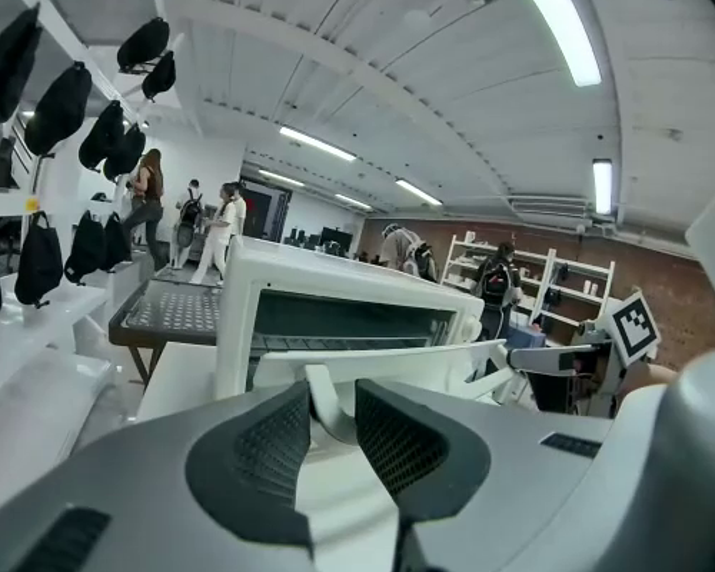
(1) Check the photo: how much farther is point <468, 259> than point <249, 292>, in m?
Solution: Behind point <249, 292>, at a greater camera distance, sits point <468, 259>, by 4.03 meters.
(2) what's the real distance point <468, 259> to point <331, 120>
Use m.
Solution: Taking depth into account, point <468, 259> and point <331, 120> are 3.57 meters apart.
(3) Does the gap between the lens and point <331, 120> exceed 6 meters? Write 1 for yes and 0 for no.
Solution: 0
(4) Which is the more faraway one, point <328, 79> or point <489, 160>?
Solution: Comparing point <489, 160> and point <328, 79>, the more distant object is point <489, 160>.
